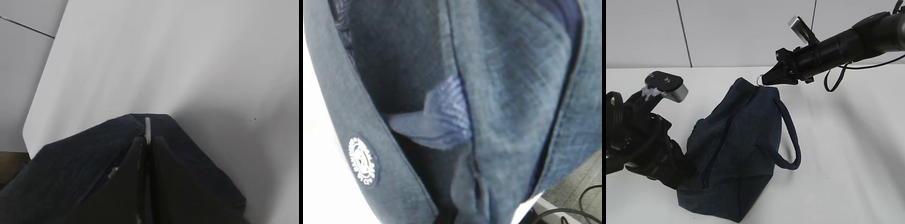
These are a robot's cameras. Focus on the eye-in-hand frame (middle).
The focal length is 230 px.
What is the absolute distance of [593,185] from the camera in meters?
0.988

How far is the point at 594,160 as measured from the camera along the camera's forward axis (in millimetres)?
1009

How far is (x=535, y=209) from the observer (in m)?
0.618
